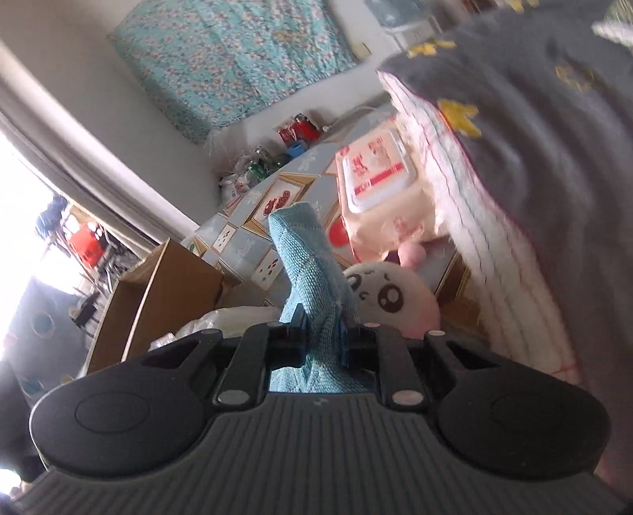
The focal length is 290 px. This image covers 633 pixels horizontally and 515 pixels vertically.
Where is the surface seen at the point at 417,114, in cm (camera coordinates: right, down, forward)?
(10.0, -13.7, 27.8)

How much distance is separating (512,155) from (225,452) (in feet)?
0.859

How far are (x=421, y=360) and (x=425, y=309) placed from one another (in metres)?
0.116

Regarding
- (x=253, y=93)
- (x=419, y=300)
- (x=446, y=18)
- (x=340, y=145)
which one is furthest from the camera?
(x=253, y=93)

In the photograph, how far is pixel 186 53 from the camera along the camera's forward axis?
4.761ft

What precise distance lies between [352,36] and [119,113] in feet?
4.959

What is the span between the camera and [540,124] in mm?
201

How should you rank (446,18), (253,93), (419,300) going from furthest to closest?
(253,93)
(446,18)
(419,300)

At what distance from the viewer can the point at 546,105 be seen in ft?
0.684

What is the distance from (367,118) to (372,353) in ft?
1.604

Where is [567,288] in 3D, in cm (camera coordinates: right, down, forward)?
(14.6, 2.5, 13.0)

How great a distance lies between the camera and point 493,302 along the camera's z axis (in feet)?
0.538

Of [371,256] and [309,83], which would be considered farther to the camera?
[309,83]

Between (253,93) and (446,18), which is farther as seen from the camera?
(253,93)

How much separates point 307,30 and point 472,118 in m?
1.580

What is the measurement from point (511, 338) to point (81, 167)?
2083 millimetres

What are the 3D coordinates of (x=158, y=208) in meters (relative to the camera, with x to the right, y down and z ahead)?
(-1.037, -0.231, 1.663)

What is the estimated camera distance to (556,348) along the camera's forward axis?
116 millimetres

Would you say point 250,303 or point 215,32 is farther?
point 215,32

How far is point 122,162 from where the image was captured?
1.402 m

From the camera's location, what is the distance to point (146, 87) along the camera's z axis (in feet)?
5.293

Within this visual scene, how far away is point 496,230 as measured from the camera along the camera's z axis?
0.176 meters

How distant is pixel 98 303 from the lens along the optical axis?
193.4 centimetres
